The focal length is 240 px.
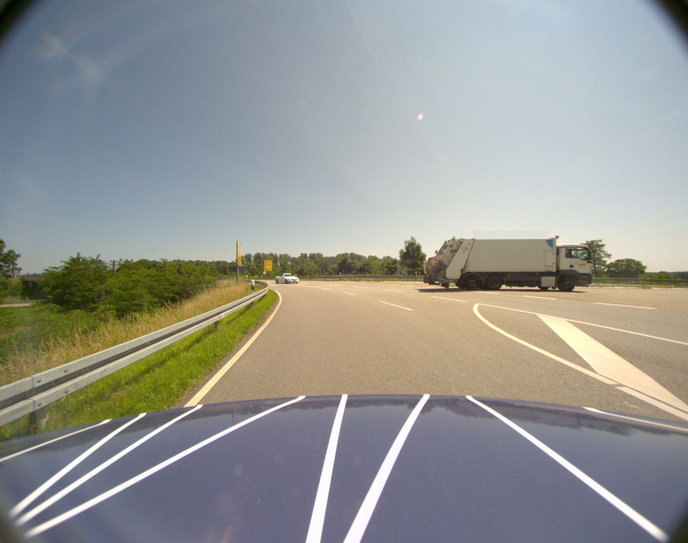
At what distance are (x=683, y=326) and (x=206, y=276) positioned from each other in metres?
26.3

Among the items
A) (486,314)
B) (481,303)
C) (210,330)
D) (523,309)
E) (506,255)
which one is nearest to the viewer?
(210,330)

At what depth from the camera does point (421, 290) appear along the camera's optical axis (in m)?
18.2

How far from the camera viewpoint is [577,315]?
748 centimetres

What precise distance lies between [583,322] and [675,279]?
38.1m

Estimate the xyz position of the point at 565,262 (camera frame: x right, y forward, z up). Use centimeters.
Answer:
(1366, 1501, 73)

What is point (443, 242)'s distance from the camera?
16.2 metres

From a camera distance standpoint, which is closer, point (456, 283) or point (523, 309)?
point (523, 309)

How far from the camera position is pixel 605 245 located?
3490cm

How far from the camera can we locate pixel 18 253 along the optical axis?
33.8 meters

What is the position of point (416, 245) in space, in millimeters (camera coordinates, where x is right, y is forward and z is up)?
(11312, 38176, 4577)

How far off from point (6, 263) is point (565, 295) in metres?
63.3

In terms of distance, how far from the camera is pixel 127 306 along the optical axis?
17.7m

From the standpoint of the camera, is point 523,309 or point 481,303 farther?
point 481,303

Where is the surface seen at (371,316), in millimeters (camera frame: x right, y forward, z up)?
(966, 8915, -1544)

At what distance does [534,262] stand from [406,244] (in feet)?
77.2

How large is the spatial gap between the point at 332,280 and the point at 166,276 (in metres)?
23.4

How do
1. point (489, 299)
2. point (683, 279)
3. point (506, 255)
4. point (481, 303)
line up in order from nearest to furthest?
point (481, 303)
point (489, 299)
point (506, 255)
point (683, 279)

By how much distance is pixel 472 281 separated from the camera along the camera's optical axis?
16.2 metres

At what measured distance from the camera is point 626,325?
19.8 feet

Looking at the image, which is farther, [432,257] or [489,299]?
[432,257]

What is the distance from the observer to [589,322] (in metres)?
6.59

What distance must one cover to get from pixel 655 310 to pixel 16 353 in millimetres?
17388
